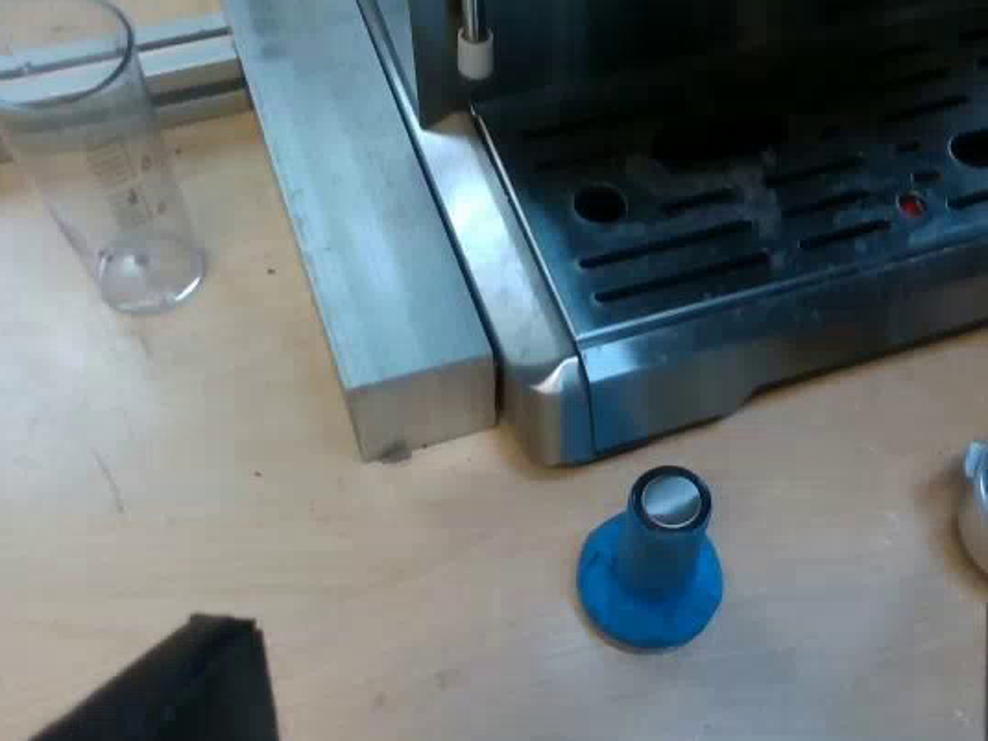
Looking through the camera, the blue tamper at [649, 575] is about 357 mm away.
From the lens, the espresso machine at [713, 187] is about 414 mm away.
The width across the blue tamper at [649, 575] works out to 48 mm.
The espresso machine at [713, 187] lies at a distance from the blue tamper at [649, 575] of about 150 mm.
